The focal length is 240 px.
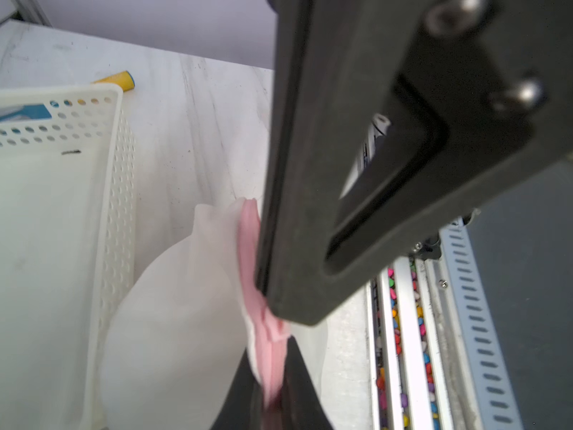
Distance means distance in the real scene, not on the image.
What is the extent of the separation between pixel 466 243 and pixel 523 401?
0.17 meters

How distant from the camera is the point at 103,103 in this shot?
11.55 inches

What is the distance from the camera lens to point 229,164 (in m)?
0.36

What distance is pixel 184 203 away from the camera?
1.041ft

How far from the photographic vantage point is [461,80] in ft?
0.16

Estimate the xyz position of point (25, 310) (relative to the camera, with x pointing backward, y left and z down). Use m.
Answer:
(-0.230, 0.262, 0.090)

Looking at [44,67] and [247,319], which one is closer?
[247,319]

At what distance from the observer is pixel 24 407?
0.20 m

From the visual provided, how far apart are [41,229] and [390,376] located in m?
0.42

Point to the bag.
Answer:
(178, 316)

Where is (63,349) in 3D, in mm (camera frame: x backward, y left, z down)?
(-220, 212, 120)

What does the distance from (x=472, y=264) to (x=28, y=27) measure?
873 millimetres

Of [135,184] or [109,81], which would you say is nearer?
[135,184]

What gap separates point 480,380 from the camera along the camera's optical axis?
26.9cm

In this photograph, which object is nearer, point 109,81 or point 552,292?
point 552,292

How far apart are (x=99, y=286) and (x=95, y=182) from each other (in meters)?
0.19

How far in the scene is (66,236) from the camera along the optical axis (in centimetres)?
27.0

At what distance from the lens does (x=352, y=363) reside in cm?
25.9
